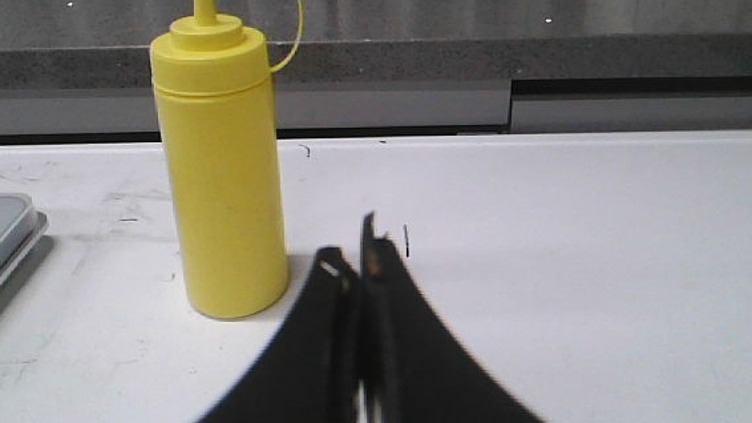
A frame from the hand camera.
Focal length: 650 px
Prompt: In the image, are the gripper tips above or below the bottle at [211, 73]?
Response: below

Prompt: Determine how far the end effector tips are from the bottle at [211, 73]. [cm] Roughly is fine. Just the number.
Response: 23

